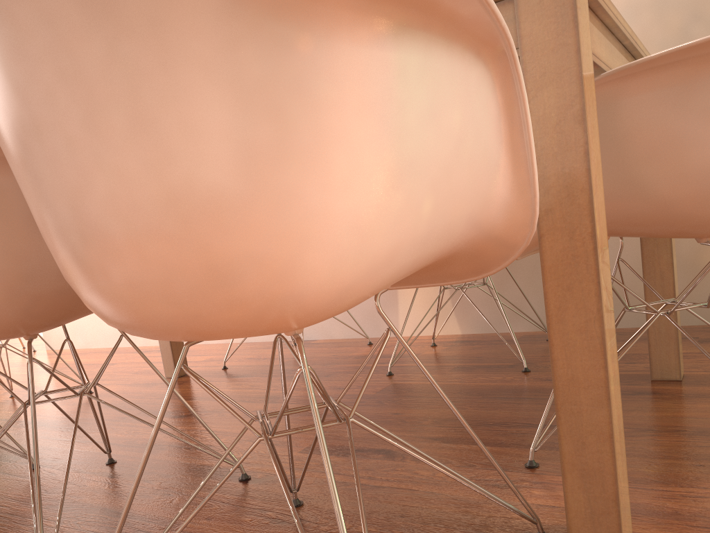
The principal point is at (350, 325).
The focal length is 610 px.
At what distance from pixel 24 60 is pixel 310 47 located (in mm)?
258

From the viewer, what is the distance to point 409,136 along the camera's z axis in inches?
23.6

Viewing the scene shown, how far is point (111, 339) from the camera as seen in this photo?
13.8 ft

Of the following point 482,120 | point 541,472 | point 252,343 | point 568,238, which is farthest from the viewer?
point 252,343

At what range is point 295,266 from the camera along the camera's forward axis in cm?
57

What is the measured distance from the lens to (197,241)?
560 millimetres

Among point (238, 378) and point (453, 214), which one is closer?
point (453, 214)

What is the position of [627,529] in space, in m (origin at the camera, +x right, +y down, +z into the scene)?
(0.40, 0.30, 0.89)

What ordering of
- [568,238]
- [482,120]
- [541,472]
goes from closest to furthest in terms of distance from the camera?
[482,120] → [568,238] → [541,472]

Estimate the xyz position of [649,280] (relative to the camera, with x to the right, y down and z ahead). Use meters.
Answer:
(0.80, -0.12, 1.64)

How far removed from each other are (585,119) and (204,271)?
524 mm

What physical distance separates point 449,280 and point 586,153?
10.7 inches

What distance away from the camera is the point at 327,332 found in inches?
126

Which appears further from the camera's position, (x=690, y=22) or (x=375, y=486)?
(x=690, y=22)

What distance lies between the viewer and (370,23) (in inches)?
20.9

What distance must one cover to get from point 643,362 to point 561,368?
1192mm

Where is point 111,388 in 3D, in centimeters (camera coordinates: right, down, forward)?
(-106, 28, 271)

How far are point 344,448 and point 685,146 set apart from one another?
37.7 inches

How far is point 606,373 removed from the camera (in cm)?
82

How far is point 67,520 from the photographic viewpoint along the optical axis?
4.26 ft

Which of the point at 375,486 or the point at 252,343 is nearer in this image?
the point at 375,486

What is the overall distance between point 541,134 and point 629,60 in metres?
0.56

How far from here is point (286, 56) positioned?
51cm
